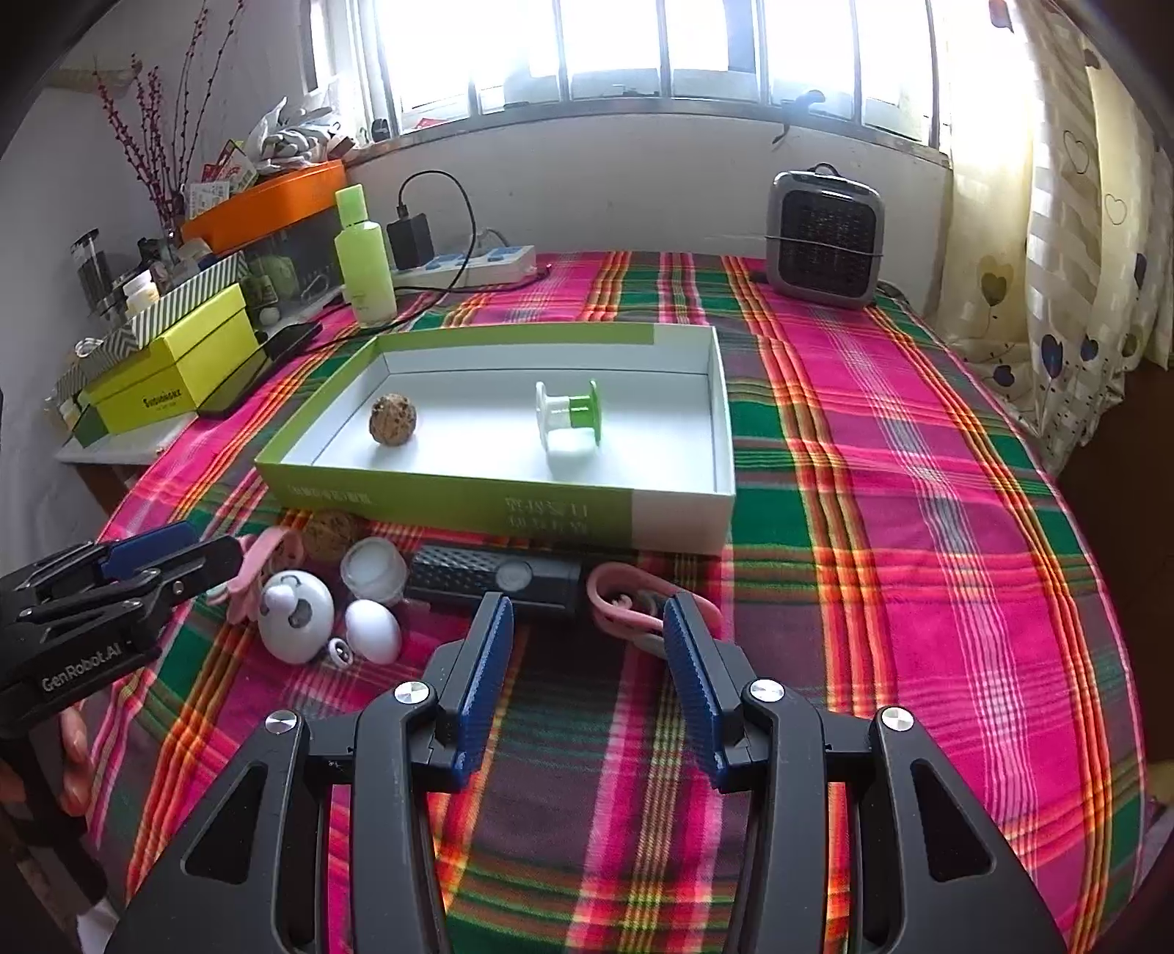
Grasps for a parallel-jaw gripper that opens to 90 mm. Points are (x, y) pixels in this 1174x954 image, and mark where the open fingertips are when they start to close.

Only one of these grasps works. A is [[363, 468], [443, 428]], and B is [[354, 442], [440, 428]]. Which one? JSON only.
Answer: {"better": "B", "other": "slips"}

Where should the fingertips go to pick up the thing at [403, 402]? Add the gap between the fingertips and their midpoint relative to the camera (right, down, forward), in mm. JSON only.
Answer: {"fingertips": [[358, 451], [436, 416]], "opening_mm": 52, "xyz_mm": [-112, -36, 254]}

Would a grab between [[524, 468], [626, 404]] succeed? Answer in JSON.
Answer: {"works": true}

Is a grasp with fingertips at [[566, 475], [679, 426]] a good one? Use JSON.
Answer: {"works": false, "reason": "misses"}

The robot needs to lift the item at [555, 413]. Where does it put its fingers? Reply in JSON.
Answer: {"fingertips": [[517, 432], [625, 426]]}

